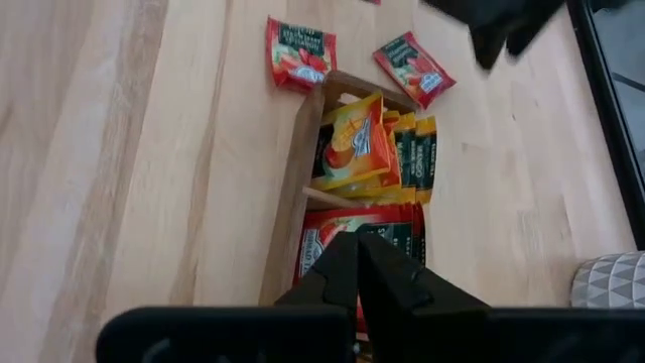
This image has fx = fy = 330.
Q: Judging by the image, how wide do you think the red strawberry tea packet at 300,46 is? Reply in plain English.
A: A gripper closing on the red strawberry tea packet at 300,46 needs an opening of about 2.5 inches.
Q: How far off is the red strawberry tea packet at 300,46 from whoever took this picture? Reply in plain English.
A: The photo places the red strawberry tea packet at 300,46 at a depth of 11.2 inches.
